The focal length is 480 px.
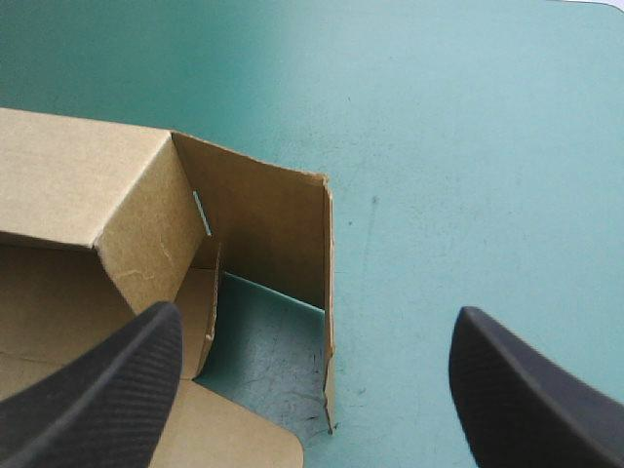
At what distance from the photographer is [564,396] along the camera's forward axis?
8.0cm

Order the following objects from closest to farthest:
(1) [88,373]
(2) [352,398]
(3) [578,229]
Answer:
(1) [88,373]
(2) [352,398]
(3) [578,229]

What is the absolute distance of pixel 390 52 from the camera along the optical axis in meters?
0.61

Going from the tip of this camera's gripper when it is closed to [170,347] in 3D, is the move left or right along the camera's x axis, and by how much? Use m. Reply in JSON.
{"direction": "left", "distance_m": 0.034}

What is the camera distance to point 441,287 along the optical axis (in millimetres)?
438

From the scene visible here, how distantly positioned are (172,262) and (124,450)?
0.28 m

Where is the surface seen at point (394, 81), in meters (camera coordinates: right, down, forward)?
(0.100, -0.156, 0.580)

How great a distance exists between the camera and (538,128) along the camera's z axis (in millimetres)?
537

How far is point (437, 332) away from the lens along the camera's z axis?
41.6cm

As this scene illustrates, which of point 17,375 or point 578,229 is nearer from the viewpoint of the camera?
point 17,375

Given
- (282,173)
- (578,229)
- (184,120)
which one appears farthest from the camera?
(184,120)

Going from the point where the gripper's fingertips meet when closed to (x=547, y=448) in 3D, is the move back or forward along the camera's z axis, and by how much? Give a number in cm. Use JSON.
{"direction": "back", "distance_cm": 4.5}

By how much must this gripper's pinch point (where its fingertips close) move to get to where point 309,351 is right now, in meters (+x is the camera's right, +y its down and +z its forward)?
(-0.002, 0.086, 0.286)

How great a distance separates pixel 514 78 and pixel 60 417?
612 millimetres

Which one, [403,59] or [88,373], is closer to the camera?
[88,373]

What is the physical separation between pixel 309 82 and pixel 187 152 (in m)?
0.29

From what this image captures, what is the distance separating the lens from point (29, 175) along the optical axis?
11.36 inches

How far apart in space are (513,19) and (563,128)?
19.2cm

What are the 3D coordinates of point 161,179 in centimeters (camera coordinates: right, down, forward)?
(-9.8, -2.1, 31.6)

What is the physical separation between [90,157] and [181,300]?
0.17 metres

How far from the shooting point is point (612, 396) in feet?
1.27

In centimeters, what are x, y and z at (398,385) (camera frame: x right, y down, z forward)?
(7.1, 14.2, 39.3)

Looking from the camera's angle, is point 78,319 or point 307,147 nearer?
point 78,319

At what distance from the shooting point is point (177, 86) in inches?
22.77

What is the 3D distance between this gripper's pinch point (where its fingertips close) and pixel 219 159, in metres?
0.21

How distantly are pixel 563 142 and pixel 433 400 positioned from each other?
31.7cm

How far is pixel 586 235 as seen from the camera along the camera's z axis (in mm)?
465
